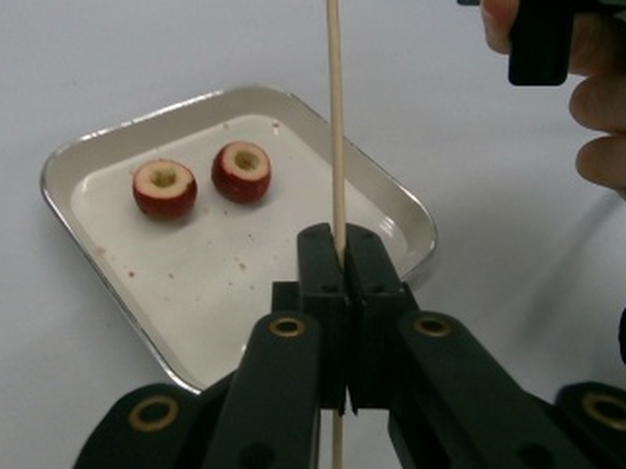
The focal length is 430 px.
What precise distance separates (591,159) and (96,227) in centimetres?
19.4

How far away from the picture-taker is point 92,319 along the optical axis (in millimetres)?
168

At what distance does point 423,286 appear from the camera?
21.9 cm

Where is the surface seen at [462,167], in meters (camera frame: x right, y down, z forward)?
(0.099, -0.045, 0.286)

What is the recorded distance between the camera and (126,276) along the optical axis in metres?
0.180

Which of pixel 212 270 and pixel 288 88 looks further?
pixel 288 88

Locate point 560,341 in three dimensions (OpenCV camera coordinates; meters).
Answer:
(0.124, 0.053, 0.218)

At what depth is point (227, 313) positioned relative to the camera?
181 millimetres

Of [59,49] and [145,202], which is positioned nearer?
[145,202]

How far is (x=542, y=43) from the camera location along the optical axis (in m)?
0.125

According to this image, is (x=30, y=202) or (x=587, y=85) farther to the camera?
(x=30, y=202)

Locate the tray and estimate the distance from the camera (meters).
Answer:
(200,268), 0.191 meters

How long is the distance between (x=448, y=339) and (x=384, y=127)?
0.244m

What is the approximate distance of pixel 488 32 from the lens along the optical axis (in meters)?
0.136

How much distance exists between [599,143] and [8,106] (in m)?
0.275

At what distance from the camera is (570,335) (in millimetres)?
221

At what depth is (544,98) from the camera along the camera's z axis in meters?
0.371

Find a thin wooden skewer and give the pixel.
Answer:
[333, 118]

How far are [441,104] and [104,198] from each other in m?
0.249
